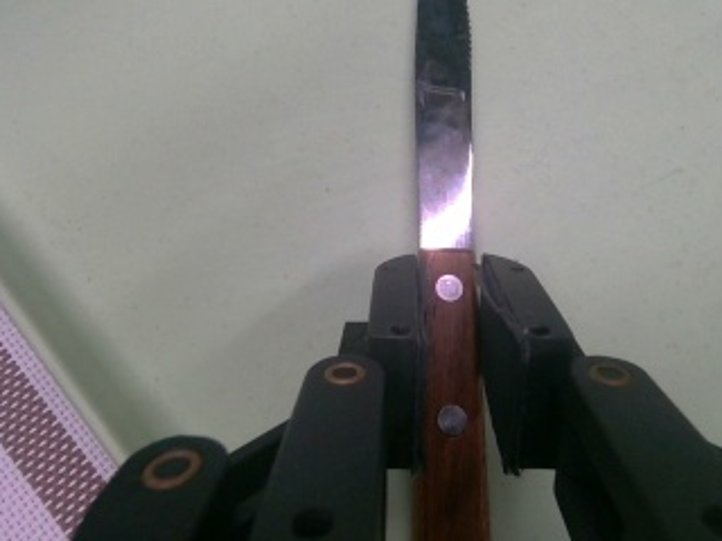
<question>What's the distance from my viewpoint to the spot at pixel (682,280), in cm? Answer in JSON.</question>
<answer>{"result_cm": 11.4}</answer>
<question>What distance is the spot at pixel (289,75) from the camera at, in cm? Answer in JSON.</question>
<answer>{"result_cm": 13.5}</answer>
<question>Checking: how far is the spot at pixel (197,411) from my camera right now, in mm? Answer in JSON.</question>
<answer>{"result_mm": 110}</answer>
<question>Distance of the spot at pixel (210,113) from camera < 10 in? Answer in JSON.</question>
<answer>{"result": true}</answer>
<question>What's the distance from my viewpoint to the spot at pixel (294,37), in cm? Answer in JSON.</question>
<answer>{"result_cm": 13.9}</answer>
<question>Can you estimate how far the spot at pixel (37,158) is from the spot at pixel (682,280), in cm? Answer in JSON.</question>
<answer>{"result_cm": 16.5}</answer>
